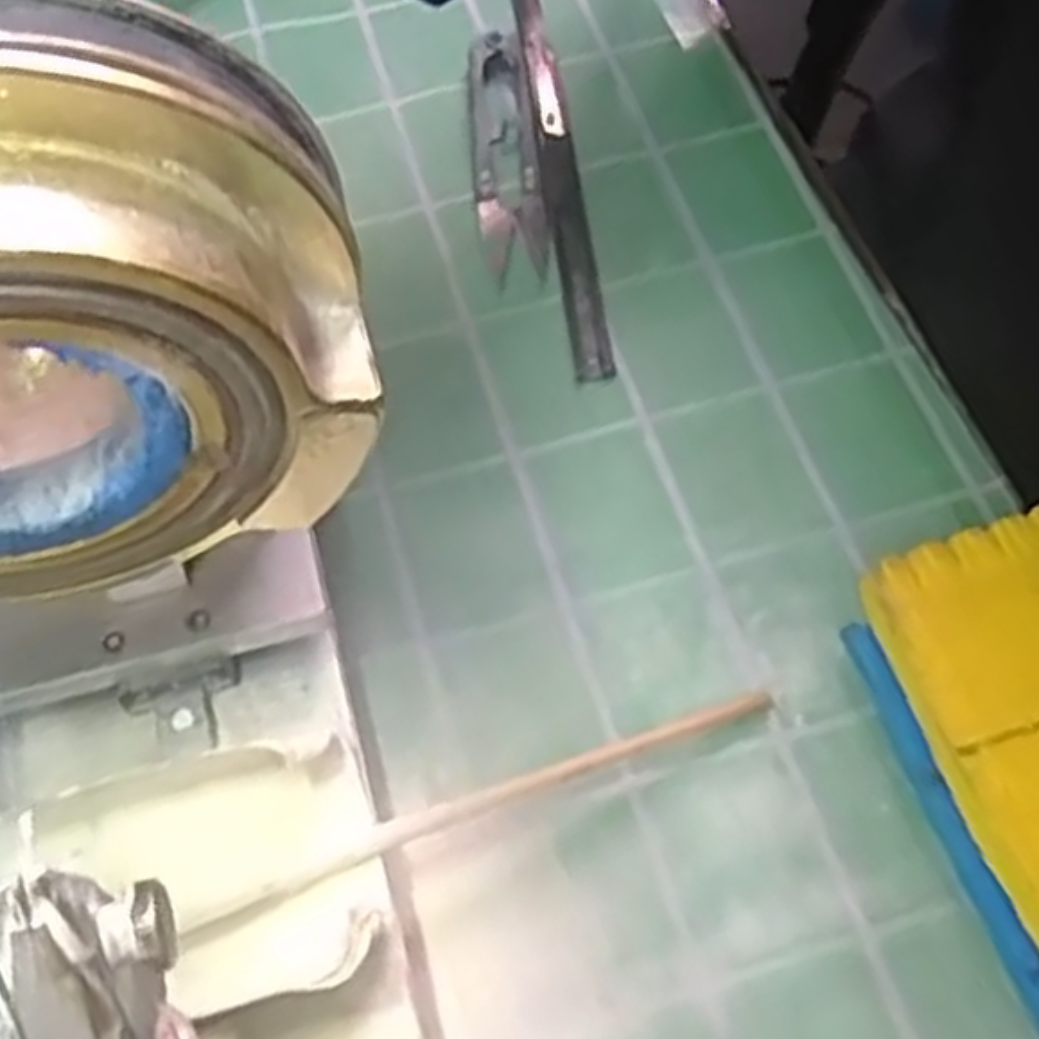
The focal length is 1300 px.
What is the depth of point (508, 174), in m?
0.419
